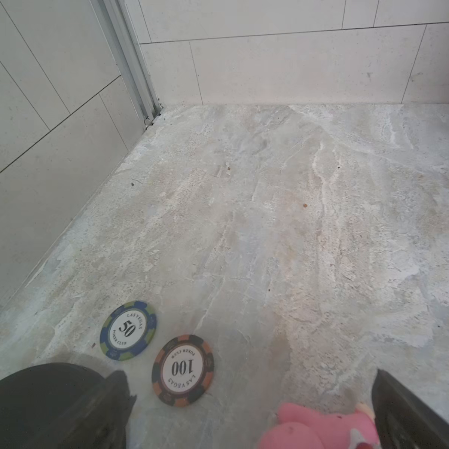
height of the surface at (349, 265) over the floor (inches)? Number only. 0.0
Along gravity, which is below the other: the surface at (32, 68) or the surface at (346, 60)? surface at (346, 60)
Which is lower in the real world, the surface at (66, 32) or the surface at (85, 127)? surface at (85, 127)
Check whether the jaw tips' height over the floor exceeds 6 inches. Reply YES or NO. NO
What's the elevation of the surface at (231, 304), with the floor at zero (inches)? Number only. 0.0
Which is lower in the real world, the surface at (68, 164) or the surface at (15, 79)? surface at (68, 164)
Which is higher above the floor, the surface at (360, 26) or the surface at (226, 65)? surface at (360, 26)
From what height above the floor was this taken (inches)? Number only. 6.6
